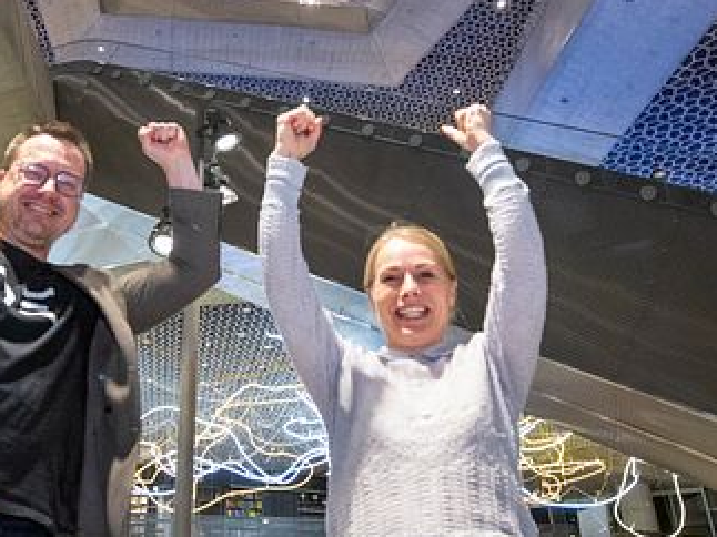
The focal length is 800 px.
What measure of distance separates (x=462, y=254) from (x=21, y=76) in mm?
4127

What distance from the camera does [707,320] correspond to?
15.2 feet

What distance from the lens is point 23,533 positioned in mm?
1209

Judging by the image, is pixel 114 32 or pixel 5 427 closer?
pixel 5 427

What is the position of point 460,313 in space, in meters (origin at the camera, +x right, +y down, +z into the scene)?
(0.61, 0.28, 5.13)

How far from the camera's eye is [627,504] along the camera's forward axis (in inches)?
975

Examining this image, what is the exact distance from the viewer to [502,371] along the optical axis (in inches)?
64.0

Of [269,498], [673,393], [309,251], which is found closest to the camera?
[673,393]

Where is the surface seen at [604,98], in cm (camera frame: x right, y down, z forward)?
(206, -147, 720)

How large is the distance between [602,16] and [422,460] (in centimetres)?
564

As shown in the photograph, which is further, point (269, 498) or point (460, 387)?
point (269, 498)

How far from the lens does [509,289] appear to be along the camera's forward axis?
1.65 m

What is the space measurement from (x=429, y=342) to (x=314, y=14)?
7.51m

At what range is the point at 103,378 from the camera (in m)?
1.43

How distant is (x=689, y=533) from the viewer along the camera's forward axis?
969 inches

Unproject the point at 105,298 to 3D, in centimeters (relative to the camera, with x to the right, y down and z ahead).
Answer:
(-50, 6, 150)

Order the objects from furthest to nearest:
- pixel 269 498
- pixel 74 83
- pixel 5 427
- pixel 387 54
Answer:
pixel 269 498, pixel 387 54, pixel 74 83, pixel 5 427

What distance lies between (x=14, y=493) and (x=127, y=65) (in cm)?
769

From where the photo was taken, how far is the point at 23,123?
6.89 metres

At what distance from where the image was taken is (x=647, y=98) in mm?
7171

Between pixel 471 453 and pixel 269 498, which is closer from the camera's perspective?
pixel 471 453

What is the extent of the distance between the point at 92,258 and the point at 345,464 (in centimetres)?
853

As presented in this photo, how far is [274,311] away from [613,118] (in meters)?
6.34
